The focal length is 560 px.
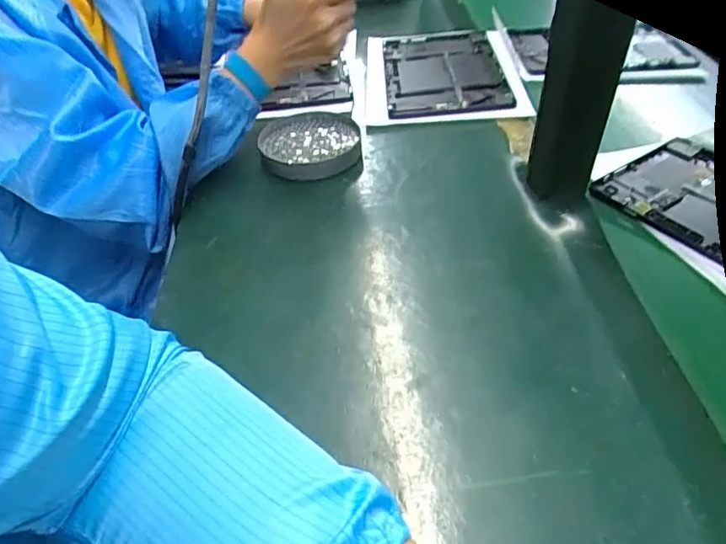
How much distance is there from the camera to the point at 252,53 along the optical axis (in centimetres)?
62.2

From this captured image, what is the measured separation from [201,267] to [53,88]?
223mm

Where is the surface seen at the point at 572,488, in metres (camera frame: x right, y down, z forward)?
(0.126, 0.130, 0.339)

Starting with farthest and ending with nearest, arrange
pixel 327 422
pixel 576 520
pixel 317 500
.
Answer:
1. pixel 327 422
2. pixel 576 520
3. pixel 317 500

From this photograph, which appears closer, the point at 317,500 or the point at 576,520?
the point at 317,500

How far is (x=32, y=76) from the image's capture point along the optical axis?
0.521 m

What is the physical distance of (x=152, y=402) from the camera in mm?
296

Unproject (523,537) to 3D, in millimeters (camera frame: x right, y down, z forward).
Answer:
(91, 151, 320)

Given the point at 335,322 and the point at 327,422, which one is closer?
the point at 327,422

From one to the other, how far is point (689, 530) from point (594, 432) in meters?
0.072

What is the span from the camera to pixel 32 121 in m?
0.525

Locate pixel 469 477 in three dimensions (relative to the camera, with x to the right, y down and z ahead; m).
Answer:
(0.066, 0.127, 0.350)

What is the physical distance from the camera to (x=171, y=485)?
0.273 metres

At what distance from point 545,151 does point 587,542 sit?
337 millimetres

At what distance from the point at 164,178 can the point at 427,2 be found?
63.9cm

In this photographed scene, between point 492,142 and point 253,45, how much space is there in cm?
28.1

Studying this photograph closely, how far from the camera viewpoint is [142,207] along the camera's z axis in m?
0.551

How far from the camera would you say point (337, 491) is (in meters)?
0.279

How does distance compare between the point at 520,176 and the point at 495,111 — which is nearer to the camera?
the point at 520,176

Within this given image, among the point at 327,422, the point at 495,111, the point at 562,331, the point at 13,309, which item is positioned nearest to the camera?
the point at 13,309

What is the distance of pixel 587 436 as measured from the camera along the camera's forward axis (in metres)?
0.363

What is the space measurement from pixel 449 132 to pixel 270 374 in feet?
1.223

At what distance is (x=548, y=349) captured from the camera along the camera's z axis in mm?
419
